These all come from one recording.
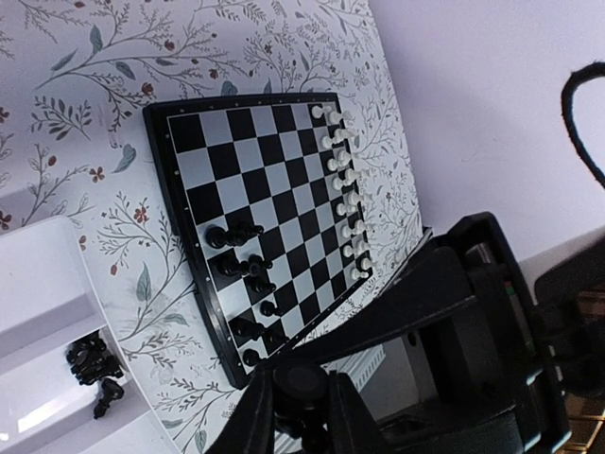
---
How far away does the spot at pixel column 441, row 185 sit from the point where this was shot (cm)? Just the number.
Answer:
69.9
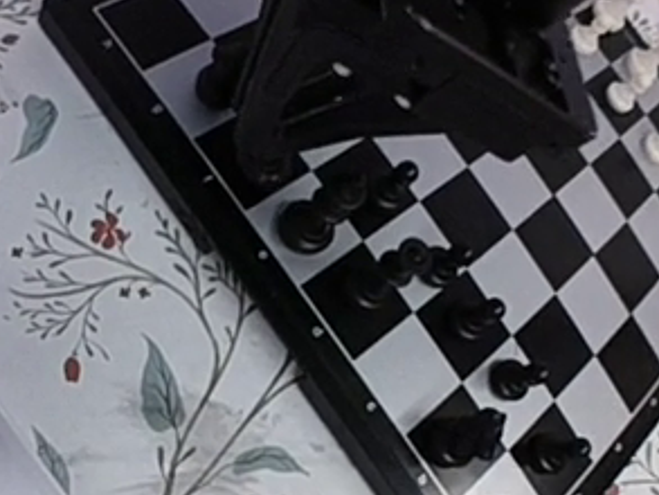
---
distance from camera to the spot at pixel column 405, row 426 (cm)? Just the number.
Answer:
25.9
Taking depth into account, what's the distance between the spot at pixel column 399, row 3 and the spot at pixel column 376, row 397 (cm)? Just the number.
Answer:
15.1
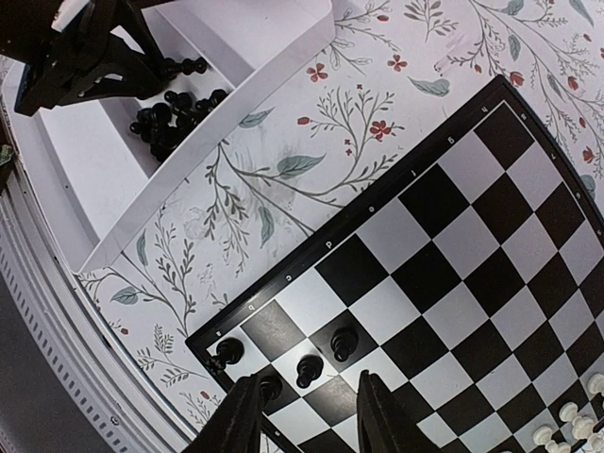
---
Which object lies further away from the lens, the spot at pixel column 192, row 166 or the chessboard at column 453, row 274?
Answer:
spot at pixel column 192, row 166
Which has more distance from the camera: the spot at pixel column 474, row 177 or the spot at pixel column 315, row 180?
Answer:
spot at pixel column 315, row 180
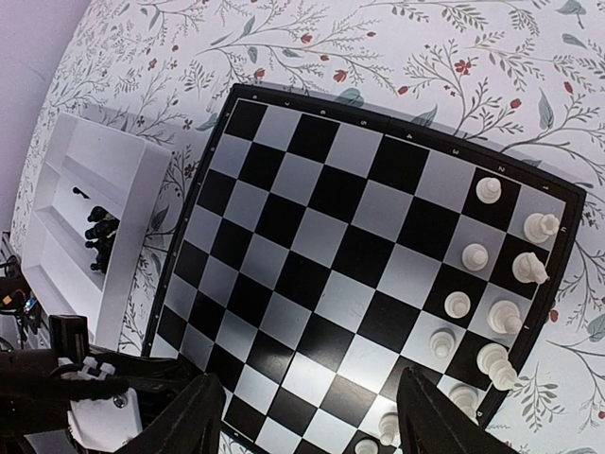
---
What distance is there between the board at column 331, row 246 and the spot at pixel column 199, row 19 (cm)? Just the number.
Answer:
30.8
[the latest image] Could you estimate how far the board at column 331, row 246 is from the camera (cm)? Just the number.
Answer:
21.0
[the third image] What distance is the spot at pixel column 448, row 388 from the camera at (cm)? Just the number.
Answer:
17.4
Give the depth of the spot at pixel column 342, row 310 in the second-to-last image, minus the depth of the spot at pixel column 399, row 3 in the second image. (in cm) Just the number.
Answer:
4.2
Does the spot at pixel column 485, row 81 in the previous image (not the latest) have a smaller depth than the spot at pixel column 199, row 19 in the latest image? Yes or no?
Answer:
yes
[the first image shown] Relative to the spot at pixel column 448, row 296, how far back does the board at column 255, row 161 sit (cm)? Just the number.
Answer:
22.2
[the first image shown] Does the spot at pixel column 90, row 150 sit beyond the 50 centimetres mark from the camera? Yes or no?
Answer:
no
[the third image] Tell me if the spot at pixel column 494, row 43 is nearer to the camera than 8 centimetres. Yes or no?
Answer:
no
